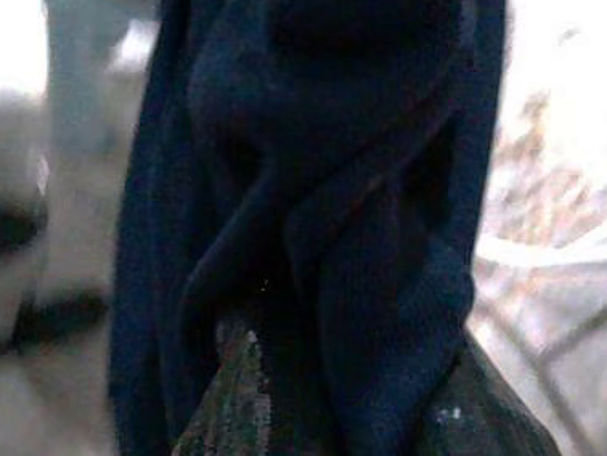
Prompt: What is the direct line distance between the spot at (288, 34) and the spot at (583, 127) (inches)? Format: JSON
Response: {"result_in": 49.0}

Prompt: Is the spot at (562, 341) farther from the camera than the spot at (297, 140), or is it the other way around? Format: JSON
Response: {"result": "spot at (562, 341)"}

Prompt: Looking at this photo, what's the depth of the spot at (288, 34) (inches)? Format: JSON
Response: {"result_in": 2.6}

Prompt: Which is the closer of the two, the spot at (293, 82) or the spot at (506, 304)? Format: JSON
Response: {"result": "spot at (293, 82)"}

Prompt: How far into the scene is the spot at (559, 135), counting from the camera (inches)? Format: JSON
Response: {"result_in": 46.1}

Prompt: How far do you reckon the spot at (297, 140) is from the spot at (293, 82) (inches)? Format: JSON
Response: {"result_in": 0.2}

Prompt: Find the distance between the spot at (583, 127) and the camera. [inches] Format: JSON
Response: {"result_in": 46.9}

